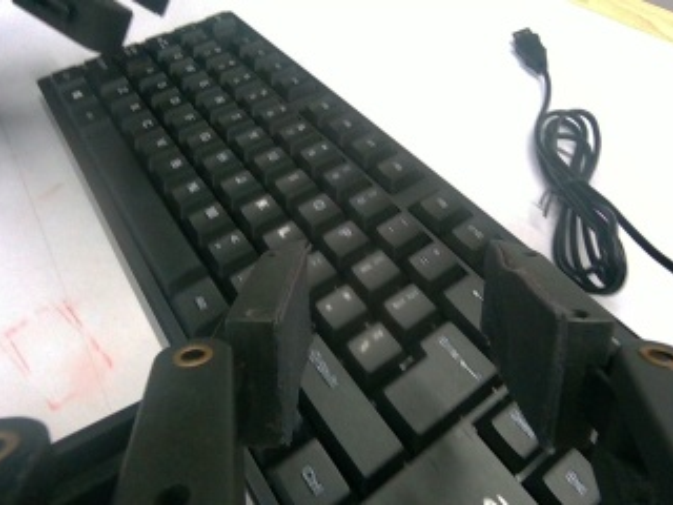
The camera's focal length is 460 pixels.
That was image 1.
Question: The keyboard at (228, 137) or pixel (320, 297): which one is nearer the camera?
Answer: Pixel (320, 297).

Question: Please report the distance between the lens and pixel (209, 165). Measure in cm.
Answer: 20.8cm.

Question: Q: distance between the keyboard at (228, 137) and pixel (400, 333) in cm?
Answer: 13.1cm.

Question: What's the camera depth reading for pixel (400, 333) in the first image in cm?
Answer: 15.1cm.

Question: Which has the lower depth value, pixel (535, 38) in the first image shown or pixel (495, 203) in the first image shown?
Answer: Pixel (495, 203) in the first image shown.

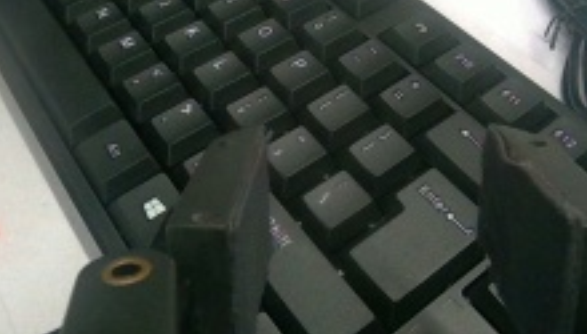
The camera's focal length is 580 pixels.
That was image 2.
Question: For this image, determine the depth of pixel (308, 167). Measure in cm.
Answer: 15.4cm.

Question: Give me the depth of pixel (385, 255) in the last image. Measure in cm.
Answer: 13.7cm.

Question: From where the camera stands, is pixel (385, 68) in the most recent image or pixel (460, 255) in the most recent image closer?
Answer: Pixel (460, 255) in the most recent image.

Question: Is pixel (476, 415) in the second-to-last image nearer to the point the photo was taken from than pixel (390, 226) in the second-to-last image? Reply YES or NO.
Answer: YES.

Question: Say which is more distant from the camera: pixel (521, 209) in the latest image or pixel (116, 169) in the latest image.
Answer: Pixel (116, 169) in the latest image.

